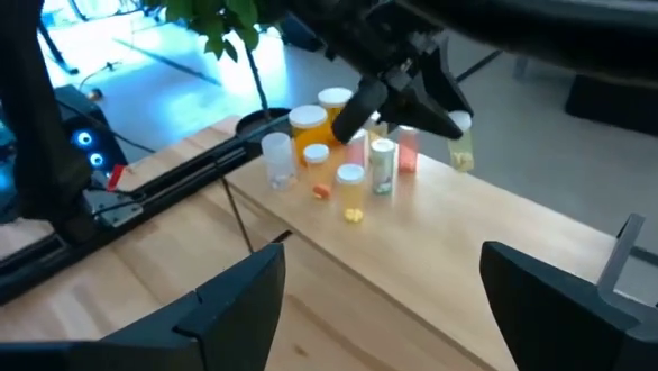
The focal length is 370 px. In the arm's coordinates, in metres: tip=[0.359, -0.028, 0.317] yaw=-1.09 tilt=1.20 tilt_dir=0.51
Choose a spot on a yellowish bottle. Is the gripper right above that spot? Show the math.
Yellowish bottle: at (350, 172)
Spot straight below the gripper: below the image
Offset right in the image ~ -0.027 m
Offset up in the image ~ 0.210 m
Image right, in the arm's axes = (cos(yaw), sin(yaw)) = (cos(-1.09), sin(-1.09)) = (0.462, -0.887)
Image up, in the arm's axes = (-sin(yaw), cos(yaw)) = (0.887, 0.462)
Move = offset right * image right + offset up * image up = -0.027 * (0.462, -0.887) + 0.210 * (0.887, 0.462) = (0.174, 0.121) m
Target = tip + move = (0.359, -0.028) + (0.174, 0.121) = (0.533, 0.093) m
Length of the move = sqrt(0.174**2 + 0.121**2) = 0.212 m
Lined up (within 0.02 m)? 0.212 >= 0.02, so no
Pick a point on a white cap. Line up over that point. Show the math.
White cap: at (308, 116)
Spot straight below the gripper: below the image
Offset right in the image ~ -0.079 m
Offset up in the image ~ 0.316 m
Image right, in the arm's axes = (cos(yaw), sin(yaw)) = (cos(-1.09), sin(-1.09)) = (0.462, -0.887)
Image up, in the arm's axes = (-sin(yaw), cos(yaw)) = (0.887, 0.462)
Move = offset right * image right + offset up * image up = -0.079 * (0.462, -0.887) + 0.316 * (0.887, 0.462) = (0.244, 0.216) m
Target = tip + move = (0.359, -0.028) + (0.244, 0.216) = (0.603, 0.188) m
Length of the move = sqrt(0.244**2 + 0.216**2) = 0.326 m
Lined up before the move (within 0.02 m)? 0.326 >= 0.02, so no
